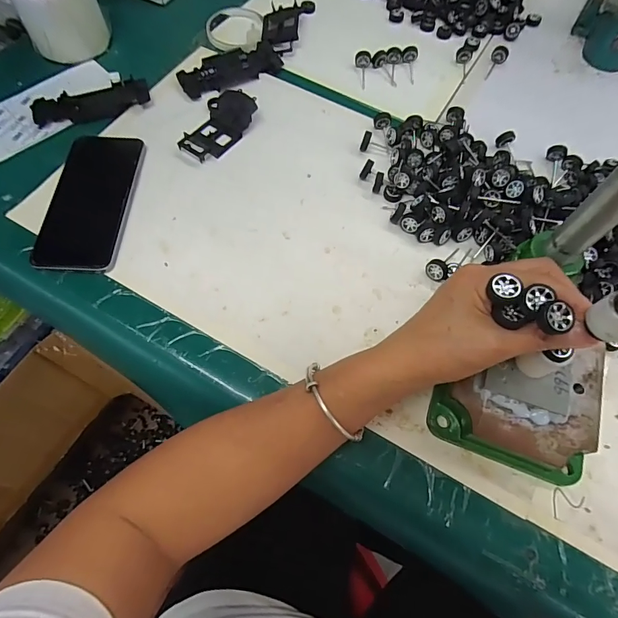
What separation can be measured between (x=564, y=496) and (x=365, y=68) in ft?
1.64

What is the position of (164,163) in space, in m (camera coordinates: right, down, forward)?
(-0.151, -0.152, 0.423)

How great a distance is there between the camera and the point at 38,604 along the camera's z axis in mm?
190

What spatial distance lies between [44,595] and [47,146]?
423 millimetres

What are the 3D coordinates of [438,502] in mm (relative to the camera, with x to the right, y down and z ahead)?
(96, 143, 301)

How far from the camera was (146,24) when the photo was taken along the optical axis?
1.745ft

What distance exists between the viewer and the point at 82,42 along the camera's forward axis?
0.48 metres

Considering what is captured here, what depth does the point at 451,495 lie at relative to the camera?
0.987 feet

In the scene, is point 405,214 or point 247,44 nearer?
point 405,214

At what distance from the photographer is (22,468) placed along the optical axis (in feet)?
2.50

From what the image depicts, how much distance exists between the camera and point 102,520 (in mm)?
240

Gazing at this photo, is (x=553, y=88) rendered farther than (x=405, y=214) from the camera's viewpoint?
Yes

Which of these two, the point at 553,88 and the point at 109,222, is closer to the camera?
the point at 109,222

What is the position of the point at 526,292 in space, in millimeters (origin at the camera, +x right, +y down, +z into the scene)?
(131, -10, 244)

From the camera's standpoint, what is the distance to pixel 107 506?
24.7cm

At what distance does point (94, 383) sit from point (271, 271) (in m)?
0.62

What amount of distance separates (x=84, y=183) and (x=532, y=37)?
1.952 feet

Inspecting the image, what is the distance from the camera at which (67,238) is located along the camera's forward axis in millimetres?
376

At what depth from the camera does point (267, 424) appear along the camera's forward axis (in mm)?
267

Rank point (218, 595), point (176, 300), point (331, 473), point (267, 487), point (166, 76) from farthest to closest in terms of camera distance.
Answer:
point (166, 76)
point (218, 595)
point (176, 300)
point (331, 473)
point (267, 487)

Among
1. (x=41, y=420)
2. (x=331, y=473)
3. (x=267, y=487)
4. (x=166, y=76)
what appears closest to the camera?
(x=267, y=487)

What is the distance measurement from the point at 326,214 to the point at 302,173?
59 millimetres

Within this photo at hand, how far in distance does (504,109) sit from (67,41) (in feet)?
1.70
